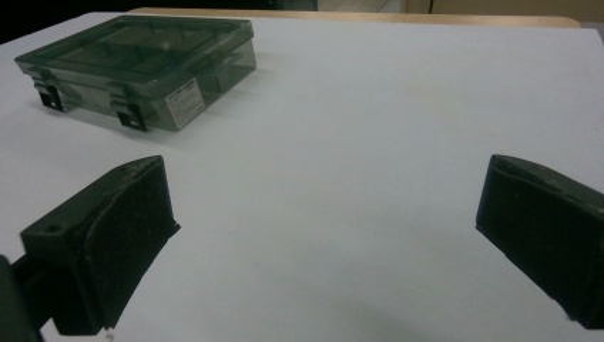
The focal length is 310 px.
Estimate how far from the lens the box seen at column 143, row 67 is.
25.8 centimeters.
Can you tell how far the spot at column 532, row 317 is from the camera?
12.0 centimeters.
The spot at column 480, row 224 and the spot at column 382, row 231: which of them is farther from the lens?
The spot at column 382, row 231.
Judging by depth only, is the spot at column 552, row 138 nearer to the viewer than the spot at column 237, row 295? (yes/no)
No.
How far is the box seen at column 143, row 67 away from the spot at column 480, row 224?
27.0 centimeters.
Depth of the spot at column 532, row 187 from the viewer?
7.1 centimeters.
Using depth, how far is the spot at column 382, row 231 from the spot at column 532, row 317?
6.7 centimeters.
